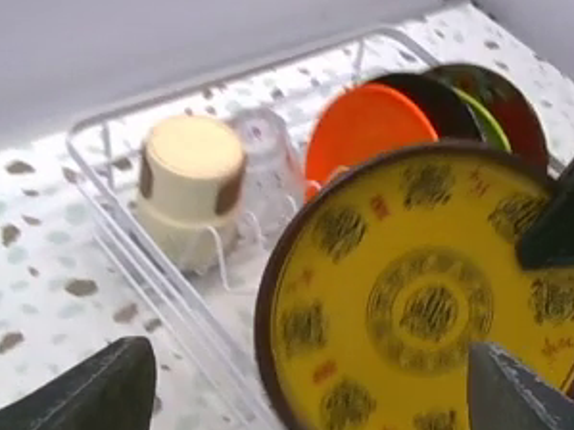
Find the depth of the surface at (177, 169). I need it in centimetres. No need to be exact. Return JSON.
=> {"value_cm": 48}
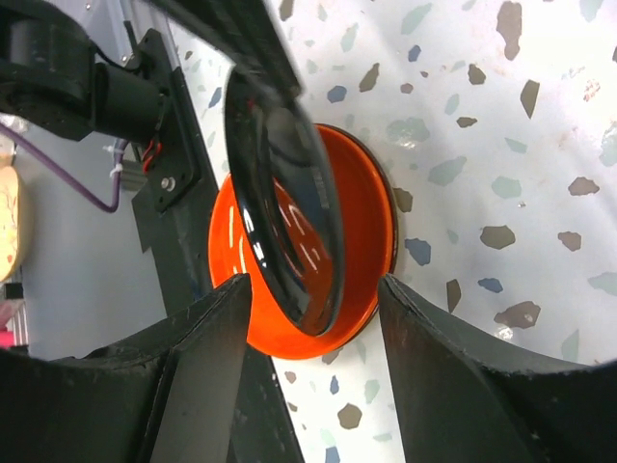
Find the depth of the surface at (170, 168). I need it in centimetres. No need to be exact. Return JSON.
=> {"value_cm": 36}
